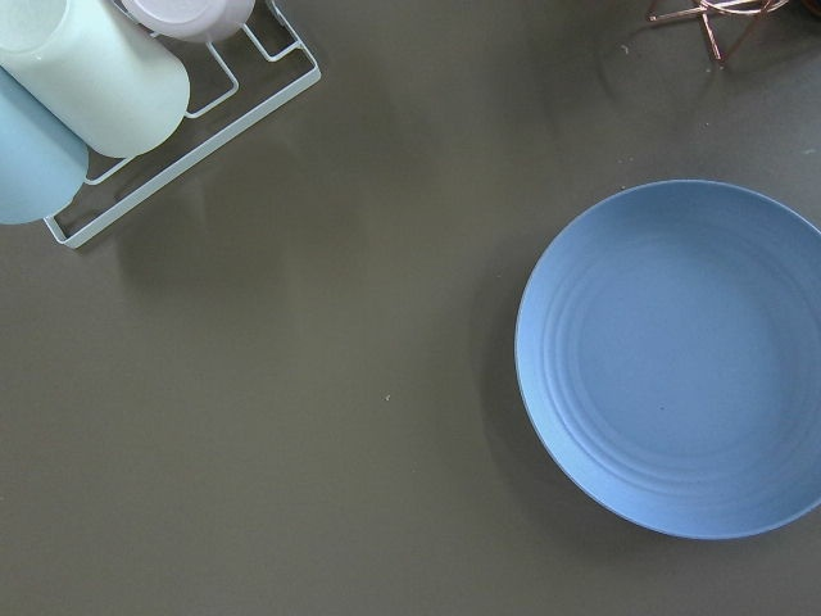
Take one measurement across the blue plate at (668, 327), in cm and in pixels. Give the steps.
Real size ≈ 22.3 cm
Edge pixels: (668, 182), (668, 533)
Size in pixels = 533 - 182 = 351 px
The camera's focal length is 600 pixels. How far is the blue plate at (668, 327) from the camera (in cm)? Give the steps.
Distance = focal length × real size / size in pixels = 600 × 22.3 / 351 = 38.1 cm
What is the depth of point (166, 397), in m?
0.42
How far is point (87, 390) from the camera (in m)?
0.42
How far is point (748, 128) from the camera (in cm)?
42.3
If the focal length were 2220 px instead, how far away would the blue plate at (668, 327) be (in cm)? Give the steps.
Distance = focal length × real size / size in pixels = 2220 × 22.3 / 351 = 141.0 cm
